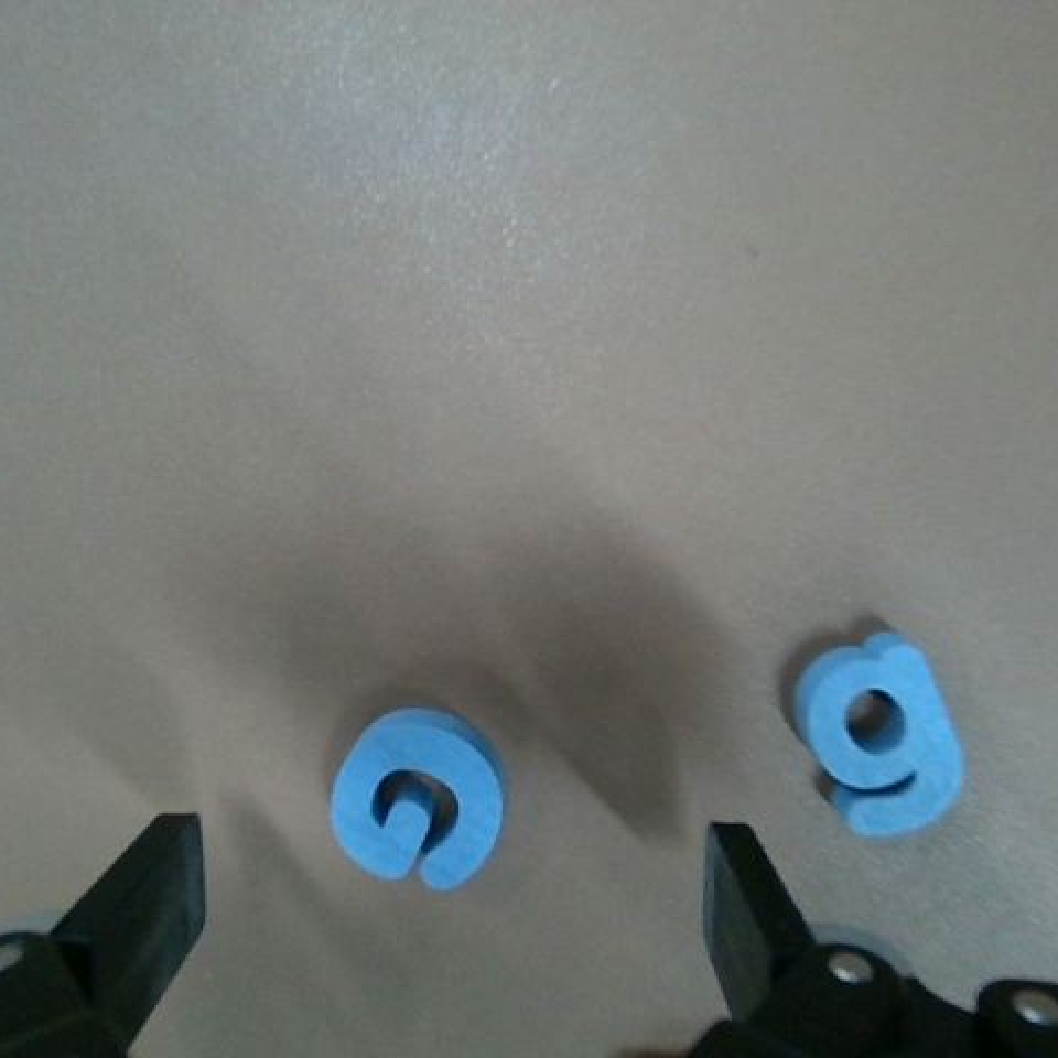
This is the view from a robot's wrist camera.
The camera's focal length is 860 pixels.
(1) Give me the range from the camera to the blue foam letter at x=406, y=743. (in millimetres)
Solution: approx. 156mm
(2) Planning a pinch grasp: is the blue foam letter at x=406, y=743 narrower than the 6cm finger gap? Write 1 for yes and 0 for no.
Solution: 1
